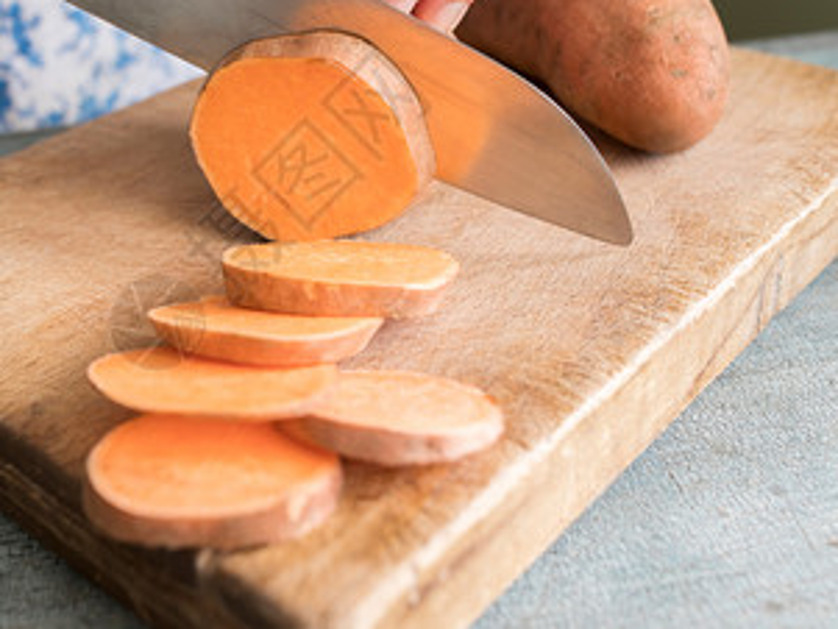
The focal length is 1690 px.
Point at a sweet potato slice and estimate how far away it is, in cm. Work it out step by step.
Position in the image: (207, 482)
Endpoints: (87, 480), (338, 485)
Size in pixels = √((338 − 87)² + (485 − 480)²) = 251 px
Physical size ≈ 6.8 cm
Distance = focal length × physical size ÷ size in pixels = 1690 × 6.8 ÷ 251 = 45.8 cm
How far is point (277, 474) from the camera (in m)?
0.462
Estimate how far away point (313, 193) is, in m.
0.605
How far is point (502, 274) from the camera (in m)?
0.588
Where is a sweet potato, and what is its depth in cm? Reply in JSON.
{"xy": [608, 32], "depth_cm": 66.3}
